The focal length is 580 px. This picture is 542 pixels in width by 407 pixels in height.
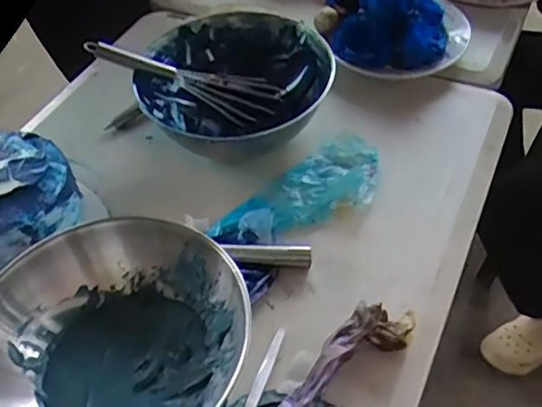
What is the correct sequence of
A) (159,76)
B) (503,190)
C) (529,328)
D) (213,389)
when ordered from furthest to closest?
(529,328)
(503,190)
(159,76)
(213,389)

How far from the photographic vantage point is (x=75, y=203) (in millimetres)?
659

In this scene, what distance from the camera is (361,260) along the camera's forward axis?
2.084 feet

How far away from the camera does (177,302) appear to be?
1.926 ft

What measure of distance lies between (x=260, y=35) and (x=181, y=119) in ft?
0.53

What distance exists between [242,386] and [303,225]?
196mm

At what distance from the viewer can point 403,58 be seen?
839 millimetres

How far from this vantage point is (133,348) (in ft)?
1.85

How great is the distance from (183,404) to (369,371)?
0.17m

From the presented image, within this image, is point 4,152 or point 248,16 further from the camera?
point 248,16

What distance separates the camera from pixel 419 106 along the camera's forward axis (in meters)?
0.76

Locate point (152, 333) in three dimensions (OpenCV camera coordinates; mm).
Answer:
(-117, 129, 572)

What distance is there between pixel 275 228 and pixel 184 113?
0.24m

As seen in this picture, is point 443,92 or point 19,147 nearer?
point 19,147

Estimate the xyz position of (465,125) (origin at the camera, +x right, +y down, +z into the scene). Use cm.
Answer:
(24.7, -9.9, 73.7)

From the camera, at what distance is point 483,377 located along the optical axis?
1.29 metres

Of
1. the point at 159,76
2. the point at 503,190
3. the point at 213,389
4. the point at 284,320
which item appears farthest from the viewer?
the point at 503,190

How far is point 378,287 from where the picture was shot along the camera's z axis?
2.005 feet

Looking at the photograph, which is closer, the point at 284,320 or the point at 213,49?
the point at 284,320

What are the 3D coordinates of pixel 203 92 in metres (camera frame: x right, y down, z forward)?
(-0.087, -0.142, 0.739)

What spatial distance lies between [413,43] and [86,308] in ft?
1.79

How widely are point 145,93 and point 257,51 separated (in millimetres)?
177

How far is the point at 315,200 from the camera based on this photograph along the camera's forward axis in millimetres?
688
